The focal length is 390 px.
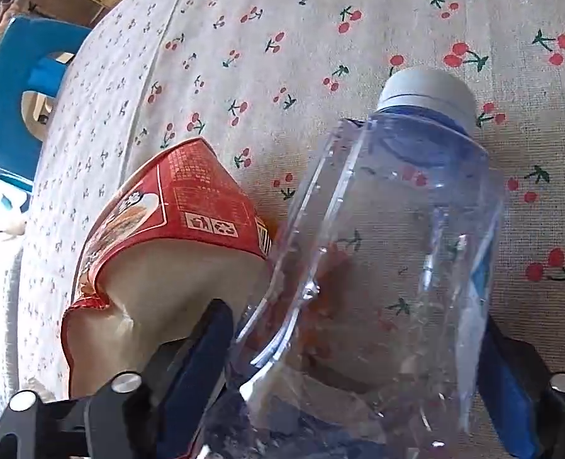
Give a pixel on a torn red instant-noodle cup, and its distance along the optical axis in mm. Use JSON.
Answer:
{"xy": [179, 201], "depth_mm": 132}

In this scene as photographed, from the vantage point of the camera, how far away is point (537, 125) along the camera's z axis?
0.107 metres

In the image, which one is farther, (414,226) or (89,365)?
(89,365)

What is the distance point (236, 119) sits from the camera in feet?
0.667

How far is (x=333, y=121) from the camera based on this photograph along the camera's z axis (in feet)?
0.529

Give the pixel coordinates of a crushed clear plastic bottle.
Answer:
[399,239]

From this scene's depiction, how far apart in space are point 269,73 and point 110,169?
161mm

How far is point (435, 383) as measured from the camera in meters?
0.083

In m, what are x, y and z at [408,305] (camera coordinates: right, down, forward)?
(0.030, 0.019, 0.089)

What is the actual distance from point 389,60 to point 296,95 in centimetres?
4.9

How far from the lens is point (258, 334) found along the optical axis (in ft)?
0.325

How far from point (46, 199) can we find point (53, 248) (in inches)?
3.60

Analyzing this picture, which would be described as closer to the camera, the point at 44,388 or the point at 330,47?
the point at 330,47

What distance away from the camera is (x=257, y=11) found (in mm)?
215

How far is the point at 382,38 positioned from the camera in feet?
0.503

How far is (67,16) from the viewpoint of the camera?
1712 mm

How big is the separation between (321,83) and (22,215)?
1.063m

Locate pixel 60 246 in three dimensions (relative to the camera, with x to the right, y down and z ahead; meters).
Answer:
(-0.222, 0.019, 0.341)

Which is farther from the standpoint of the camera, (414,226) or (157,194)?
(157,194)
